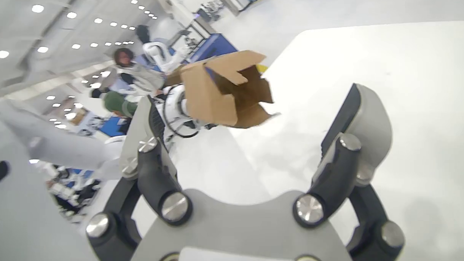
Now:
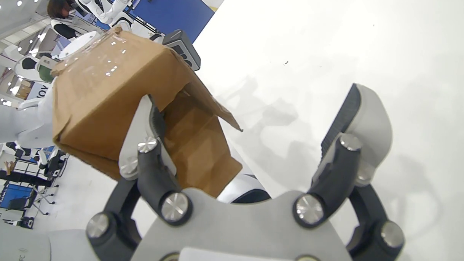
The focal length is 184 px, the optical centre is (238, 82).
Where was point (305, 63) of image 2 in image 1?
hidden
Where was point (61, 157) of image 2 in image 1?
[94, 187]
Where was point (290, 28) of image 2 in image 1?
[329, 102]
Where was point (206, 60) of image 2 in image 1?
hidden
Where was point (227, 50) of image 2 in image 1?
[271, 112]
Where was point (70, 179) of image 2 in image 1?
[96, 208]
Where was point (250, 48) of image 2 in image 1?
[292, 114]
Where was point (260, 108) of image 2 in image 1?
[300, 171]
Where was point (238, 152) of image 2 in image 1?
hidden
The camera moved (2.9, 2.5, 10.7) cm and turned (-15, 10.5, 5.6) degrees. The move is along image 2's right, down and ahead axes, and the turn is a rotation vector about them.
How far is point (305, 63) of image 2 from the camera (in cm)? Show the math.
Match in image 1: hidden, so can't triangulate
Estimated depth ≈ 36.2 cm
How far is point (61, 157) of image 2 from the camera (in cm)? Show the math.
Match in image 1: (94, 187)
Lens distortion: too large to triangulate
Estimated depth ≈ 382.0 cm
